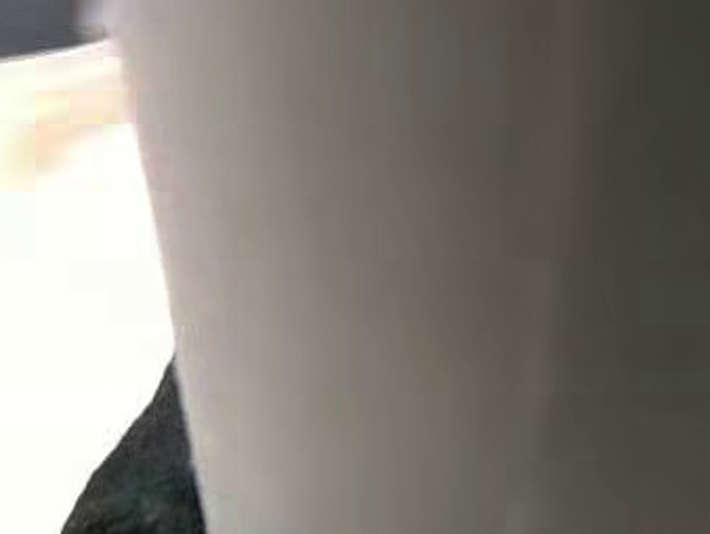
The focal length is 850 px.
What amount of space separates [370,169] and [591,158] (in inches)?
0.48

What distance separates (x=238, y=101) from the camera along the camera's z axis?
0.164 feet

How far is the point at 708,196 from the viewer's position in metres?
0.045

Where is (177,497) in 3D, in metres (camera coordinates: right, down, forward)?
(-0.014, 0.019, 0.071)

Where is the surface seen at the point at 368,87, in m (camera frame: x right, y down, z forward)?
(0.001, -0.010, 0.046)

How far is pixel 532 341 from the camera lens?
0.051m

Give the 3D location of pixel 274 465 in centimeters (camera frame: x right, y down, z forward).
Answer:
(-0.6, 1.4, 6.2)

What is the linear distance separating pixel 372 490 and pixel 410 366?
0.011 m

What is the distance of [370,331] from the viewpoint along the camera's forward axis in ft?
0.175

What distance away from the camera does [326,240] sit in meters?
0.051

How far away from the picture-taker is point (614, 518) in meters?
0.057

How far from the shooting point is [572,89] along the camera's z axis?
0.144 feet

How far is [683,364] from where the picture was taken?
51mm

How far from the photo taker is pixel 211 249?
0.057 metres

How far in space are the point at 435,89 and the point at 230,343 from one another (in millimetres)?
25

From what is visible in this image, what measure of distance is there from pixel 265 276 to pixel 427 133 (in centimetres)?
1.5
